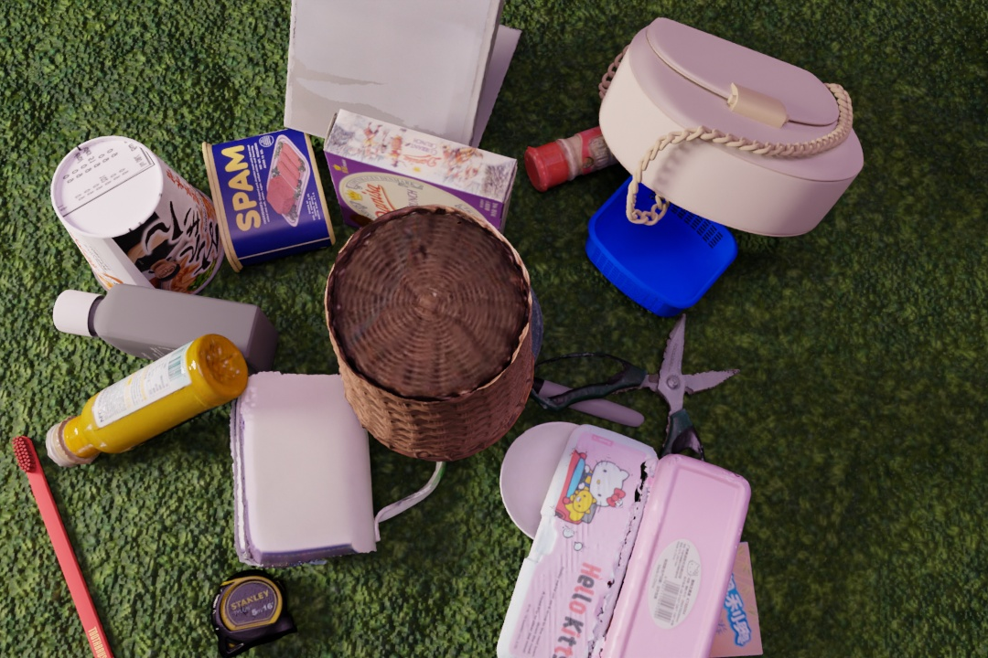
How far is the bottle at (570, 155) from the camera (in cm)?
77.3
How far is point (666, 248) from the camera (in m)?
0.712
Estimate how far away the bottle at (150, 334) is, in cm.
70.0
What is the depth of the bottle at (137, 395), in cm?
65.9
